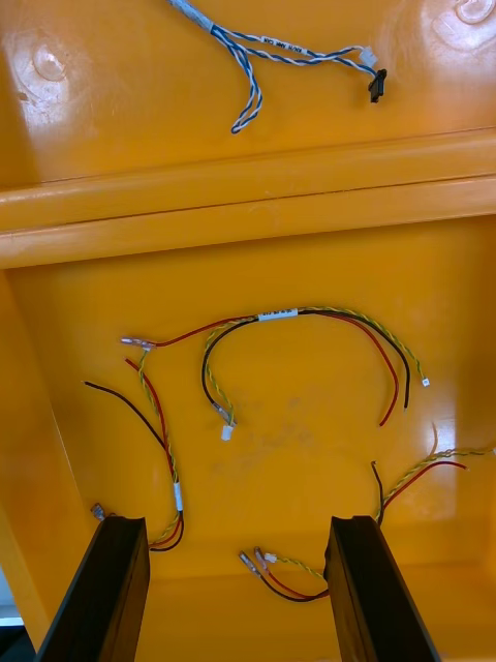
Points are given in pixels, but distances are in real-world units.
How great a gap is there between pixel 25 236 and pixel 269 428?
186 mm

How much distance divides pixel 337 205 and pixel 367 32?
102 millimetres

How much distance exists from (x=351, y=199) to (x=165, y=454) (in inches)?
8.19

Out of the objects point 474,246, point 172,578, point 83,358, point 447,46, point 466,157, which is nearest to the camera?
point 466,157

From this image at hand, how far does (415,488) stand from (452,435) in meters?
0.05

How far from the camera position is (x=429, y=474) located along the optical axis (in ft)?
0.94

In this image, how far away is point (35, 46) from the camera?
20.1cm

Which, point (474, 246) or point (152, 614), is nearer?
point (474, 246)

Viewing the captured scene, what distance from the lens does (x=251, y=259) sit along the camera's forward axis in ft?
0.77

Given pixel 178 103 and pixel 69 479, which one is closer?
pixel 178 103

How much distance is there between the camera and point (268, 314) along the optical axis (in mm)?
245

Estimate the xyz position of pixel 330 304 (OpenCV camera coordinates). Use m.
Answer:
(0.054, -0.016, 0.245)

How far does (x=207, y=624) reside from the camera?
29.5 centimetres

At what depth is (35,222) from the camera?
0.17 metres

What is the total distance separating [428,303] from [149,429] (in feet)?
0.65

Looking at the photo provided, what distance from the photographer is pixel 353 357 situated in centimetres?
25.7

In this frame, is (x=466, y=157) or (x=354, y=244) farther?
(x=354, y=244)

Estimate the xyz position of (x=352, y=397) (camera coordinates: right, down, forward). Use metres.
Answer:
(0.074, 0.044, 0.267)

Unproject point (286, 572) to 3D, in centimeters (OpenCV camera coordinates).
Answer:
(3.7, 19.0, 31.8)

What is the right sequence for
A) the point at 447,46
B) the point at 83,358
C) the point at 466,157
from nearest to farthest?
the point at 466,157
the point at 447,46
the point at 83,358

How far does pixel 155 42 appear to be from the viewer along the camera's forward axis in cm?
19.9

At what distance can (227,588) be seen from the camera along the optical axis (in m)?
0.32

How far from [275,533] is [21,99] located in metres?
0.32
